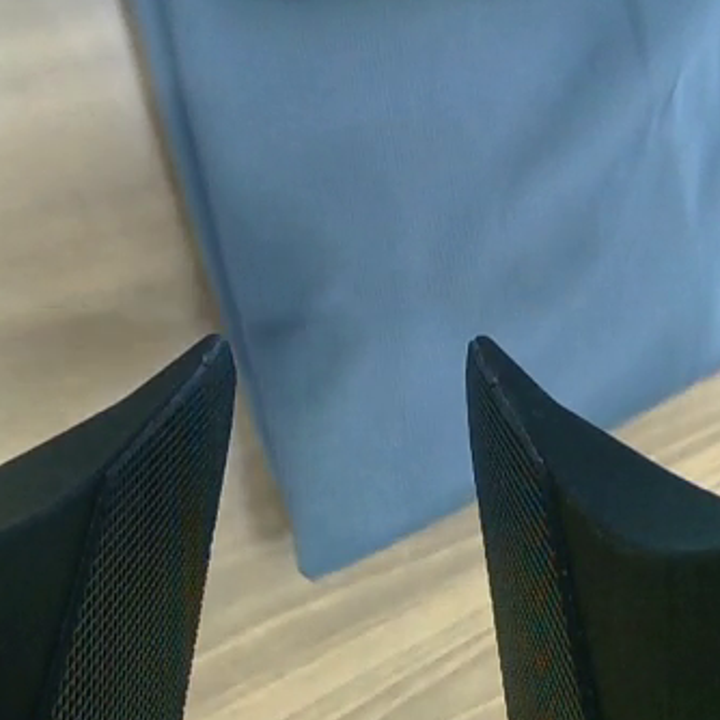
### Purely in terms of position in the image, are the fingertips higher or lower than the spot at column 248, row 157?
lower

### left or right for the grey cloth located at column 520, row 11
right

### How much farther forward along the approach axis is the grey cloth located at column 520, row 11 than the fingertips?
88 millimetres

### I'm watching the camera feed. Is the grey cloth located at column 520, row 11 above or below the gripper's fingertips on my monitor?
above

